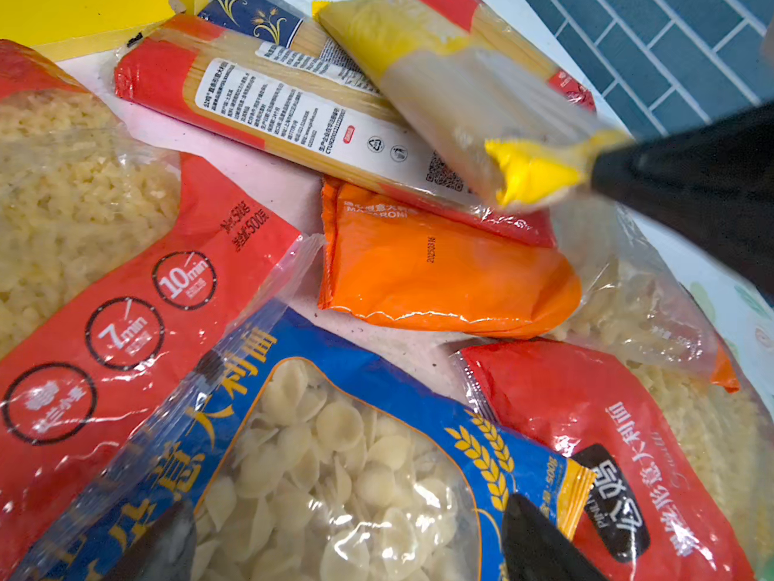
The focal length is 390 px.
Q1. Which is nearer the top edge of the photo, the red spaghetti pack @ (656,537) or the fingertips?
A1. the fingertips

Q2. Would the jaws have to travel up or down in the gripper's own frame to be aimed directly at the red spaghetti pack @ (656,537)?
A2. down

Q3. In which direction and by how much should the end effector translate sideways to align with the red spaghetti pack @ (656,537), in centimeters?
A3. 16.3 centimeters to the right

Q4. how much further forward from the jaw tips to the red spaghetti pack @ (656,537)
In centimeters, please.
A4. about 6.5 centimeters

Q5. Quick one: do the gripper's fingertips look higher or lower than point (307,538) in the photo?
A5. higher

